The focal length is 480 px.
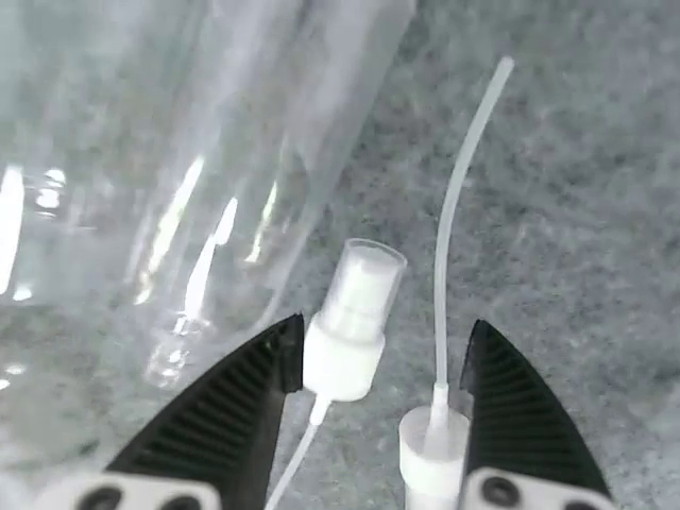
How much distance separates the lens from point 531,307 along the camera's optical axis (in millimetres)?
144

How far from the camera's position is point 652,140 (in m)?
0.13

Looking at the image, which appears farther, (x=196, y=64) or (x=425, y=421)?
(x=425, y=421)

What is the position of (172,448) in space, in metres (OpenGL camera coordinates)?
(-0.031, -0.034, -0.085)

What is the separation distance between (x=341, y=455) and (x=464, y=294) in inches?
2.87

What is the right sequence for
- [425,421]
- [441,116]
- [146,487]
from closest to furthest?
1. [146,487]
2. [441,116]
3. [425,421]

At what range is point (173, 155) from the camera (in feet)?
0.45

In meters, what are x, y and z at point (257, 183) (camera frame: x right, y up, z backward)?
(-0.026, 0.021, -0.138)

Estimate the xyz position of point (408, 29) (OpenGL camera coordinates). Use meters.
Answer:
(0.015, 0.057, -0.121)

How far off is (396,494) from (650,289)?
0.355 ft

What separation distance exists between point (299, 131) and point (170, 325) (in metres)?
0.08

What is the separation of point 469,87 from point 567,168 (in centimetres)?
3.5

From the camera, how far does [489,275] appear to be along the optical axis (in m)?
0.14

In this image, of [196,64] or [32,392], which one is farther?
[32,392]

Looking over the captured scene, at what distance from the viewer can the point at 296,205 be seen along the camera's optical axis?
0.456ft

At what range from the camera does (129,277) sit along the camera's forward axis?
15.1cm

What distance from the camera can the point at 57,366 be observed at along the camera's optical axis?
0.17m

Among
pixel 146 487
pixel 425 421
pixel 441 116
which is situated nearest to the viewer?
pixel 146 487

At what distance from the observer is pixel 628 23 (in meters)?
0.12

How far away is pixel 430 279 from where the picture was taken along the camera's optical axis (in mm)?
143

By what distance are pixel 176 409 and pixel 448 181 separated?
0.292 ft

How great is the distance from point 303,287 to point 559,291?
0.251 feet
